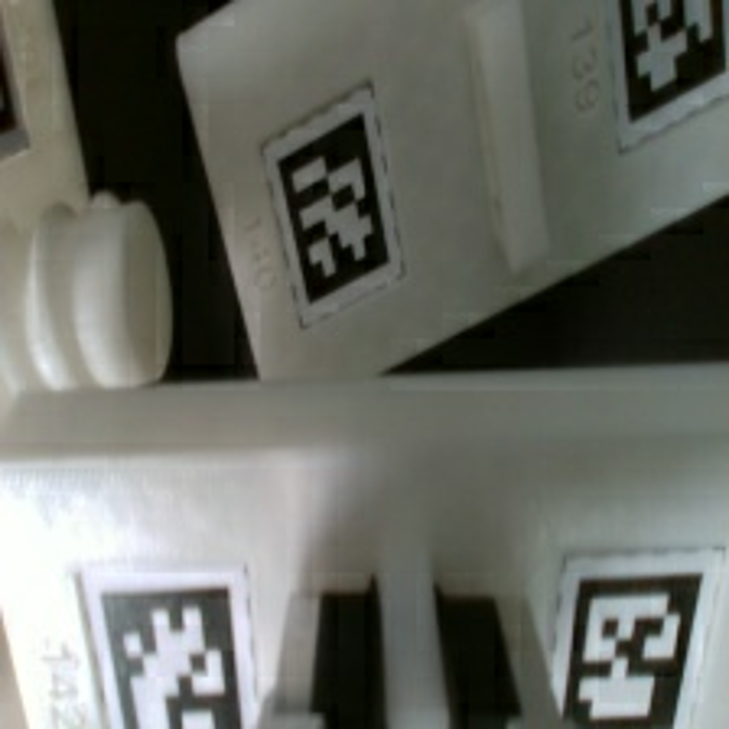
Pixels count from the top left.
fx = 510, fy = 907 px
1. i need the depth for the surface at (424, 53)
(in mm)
109
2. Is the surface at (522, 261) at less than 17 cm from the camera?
Yes.
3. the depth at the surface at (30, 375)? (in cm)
9.6
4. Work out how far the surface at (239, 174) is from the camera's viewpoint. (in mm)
115
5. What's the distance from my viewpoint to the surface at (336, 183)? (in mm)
115
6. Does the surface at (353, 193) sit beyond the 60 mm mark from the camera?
Yes.
